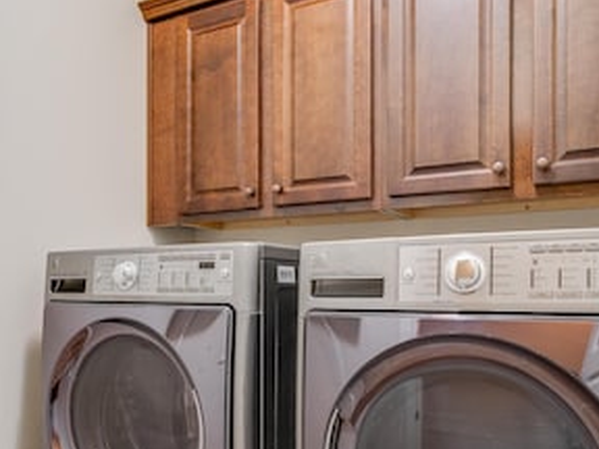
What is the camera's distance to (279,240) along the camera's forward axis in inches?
90.4

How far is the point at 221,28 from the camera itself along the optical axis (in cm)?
208

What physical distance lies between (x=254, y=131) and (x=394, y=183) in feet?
1.64

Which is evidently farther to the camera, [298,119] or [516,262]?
[298,119]

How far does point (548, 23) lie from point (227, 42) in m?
0.95

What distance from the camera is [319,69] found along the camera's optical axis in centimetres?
191

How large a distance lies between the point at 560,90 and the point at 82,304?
1312 millimetres

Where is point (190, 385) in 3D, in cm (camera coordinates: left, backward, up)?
(25, -129, -37)

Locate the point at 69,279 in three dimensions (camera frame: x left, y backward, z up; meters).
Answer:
(0.61, -1.49, -0.15)

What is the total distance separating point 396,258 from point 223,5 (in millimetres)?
1288

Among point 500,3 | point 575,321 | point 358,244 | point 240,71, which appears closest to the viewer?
point 575,321

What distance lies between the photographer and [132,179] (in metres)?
2.11

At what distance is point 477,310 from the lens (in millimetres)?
1102

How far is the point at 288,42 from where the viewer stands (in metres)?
1.97

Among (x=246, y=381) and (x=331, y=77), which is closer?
(x=246, y=381)

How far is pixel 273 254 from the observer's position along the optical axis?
54.2 inches

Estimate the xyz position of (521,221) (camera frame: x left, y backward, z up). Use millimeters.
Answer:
(-677, -1997, -5)

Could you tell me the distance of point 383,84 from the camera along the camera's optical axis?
1.83 meters

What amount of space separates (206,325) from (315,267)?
269mm

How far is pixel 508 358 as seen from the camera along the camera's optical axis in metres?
1.07

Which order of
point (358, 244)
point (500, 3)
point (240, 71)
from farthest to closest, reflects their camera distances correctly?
point (240, 71), point (500, 3), point (358, 244)

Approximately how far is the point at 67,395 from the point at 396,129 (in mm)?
1176

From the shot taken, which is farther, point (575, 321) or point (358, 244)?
point (358, 244)
